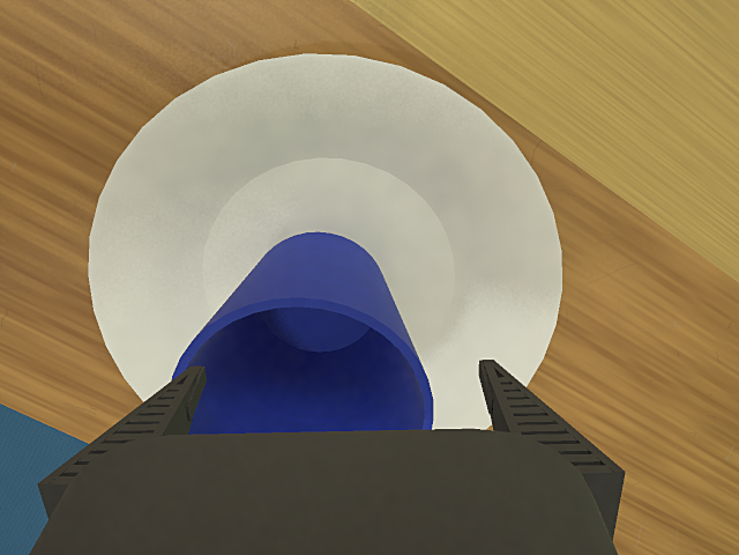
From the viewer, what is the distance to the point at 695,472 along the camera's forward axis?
0.333 metres

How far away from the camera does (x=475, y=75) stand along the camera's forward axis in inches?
9.90

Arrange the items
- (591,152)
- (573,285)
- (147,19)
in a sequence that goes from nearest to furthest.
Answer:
1. (147,19)
2. (591,152)
3. (573,285)

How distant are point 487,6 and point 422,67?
32mm

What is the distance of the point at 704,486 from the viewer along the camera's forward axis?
0.337 meters

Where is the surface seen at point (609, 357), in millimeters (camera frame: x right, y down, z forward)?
(110, 37, 304)

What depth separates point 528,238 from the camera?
0.261 metres

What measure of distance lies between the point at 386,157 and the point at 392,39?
0.043 metres

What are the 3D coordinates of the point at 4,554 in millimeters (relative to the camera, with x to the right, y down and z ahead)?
(-837, 633, 1515)

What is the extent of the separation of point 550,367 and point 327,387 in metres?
0.106

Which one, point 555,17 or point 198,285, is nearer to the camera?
point 555,17

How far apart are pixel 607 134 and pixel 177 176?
16.9 cm

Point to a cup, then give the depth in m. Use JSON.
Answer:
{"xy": [310, 348], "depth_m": 0.292}

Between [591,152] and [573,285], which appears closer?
[591,152]

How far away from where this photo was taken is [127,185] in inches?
9.79

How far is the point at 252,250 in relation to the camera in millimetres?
277

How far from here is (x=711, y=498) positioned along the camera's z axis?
0.340m

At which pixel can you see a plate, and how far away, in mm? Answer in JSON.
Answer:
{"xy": [340, 178], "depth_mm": 264}

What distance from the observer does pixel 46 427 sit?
136.8 centimetres
